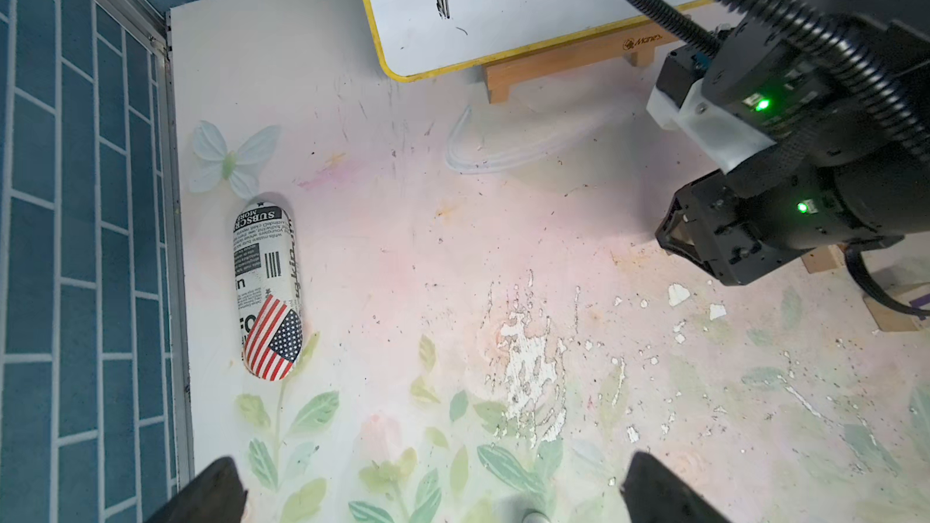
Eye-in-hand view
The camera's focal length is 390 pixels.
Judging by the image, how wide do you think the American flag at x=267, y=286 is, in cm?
6.3cm.
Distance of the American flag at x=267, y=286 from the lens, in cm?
37.0cm.
